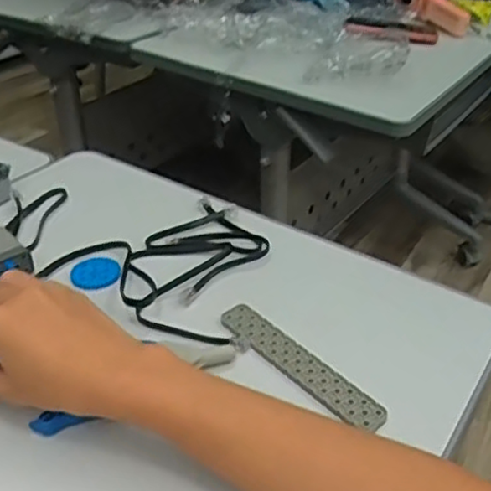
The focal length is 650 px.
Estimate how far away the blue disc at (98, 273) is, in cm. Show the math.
Endpoints: (69, 278), (121, 269)
Actual span ≈ 4.3 cm
Span in the image = √((121 - 69)² + (278 - 269)²) = 53 px
Distance from the camera = focal length × actual span / span in the image = 650 × 4.3 / 53 = 52.7 cm
